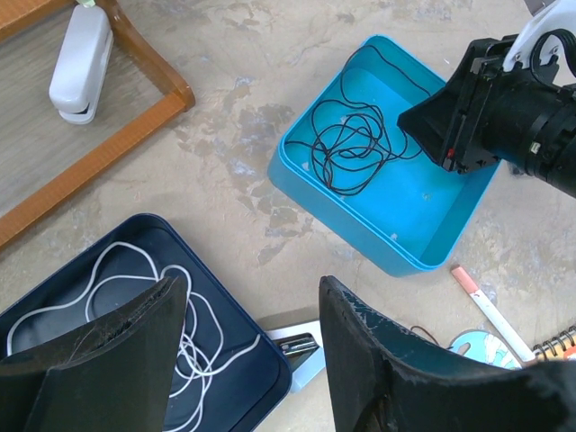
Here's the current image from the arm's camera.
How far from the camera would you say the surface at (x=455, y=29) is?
505 mm
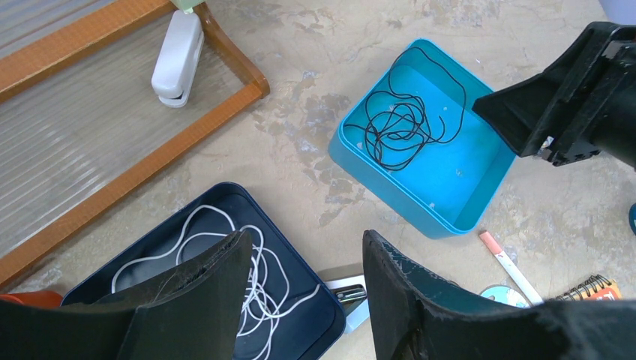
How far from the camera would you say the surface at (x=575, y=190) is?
449 mm
